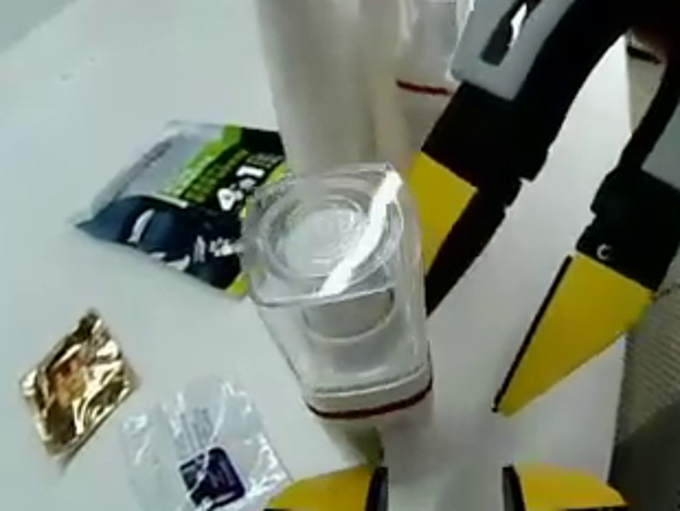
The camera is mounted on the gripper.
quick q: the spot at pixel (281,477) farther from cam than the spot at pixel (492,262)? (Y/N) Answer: N
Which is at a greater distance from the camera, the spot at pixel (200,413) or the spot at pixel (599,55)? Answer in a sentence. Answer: The spot at pixel (200,413) is further.
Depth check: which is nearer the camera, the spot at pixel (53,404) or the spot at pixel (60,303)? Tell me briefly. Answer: Going with the spot at pixel (53,404).
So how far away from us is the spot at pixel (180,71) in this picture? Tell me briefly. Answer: About 16.1 in from the camera.
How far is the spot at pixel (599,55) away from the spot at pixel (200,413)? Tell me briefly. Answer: Just about 7.7 in.
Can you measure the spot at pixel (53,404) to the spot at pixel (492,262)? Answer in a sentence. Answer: That's roughly 9.1 in.
